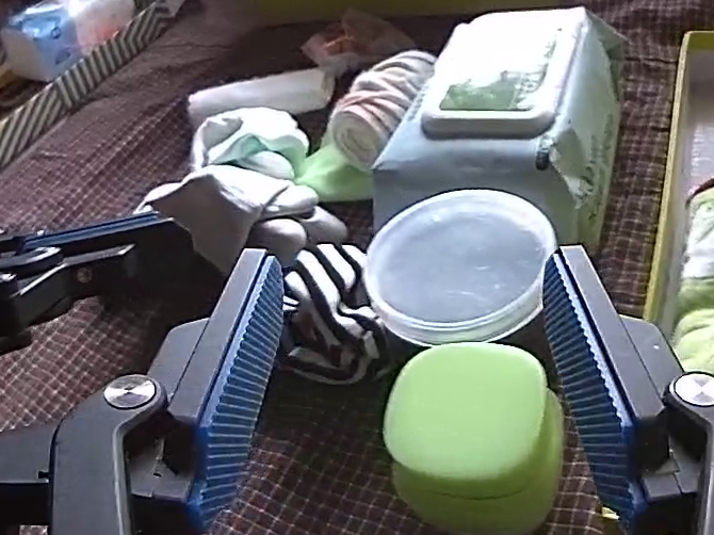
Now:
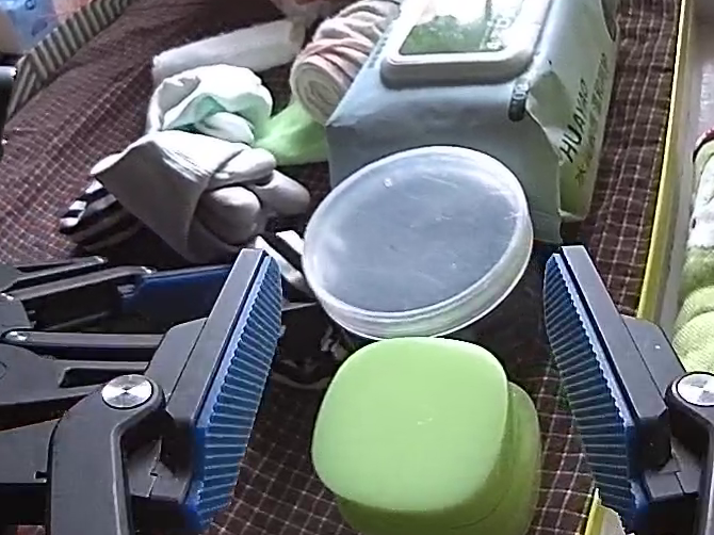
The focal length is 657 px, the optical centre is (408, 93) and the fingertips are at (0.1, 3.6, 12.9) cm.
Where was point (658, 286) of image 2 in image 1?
[656, 311]
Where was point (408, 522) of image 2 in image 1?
[459, 495]
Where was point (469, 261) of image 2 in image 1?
[508, 283]
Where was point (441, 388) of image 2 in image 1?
[489, 384]
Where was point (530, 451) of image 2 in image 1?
[558, 438]
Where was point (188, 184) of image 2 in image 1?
[241, 215]
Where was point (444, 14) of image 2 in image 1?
[476, 76]
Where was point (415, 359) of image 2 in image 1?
[465, 360]
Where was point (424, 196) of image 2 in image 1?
[466, 230]
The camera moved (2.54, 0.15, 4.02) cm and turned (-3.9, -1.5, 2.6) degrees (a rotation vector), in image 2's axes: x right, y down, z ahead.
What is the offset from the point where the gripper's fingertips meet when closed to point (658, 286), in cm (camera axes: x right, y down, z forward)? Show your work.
In image 1: (656, 311)
Lens distortion: too large to triangulate
Depth by eye ~ 18.8 cm
Right of the camera ~ 7.8 cm
Down from the camera ~ 6.0 cm
From the fingertips = (right, down, depth) - fingertips = (7.8, 6.0, 18.8) - (0.1, 3.6, 12.9) = (7.7, 2.4, 5.9) cm
Would the fingertips close on that exact spot? no
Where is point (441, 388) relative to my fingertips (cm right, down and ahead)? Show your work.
In image 1: (489, 384)
Lens distortion: too large to triangulate
Depth by eye ~ 14.7 cm
Right of the camera ~ 0.8 cm
Down from the camera ~ 7.1 cm
From the fingertips = (right, down, depth) - fingertips = (0.8, 7.1, 14.7) - (0.1, 3.6, 12.9) = (0.7, 3.5, 1.8) cm
Would the fingertips close on that exact spot? no
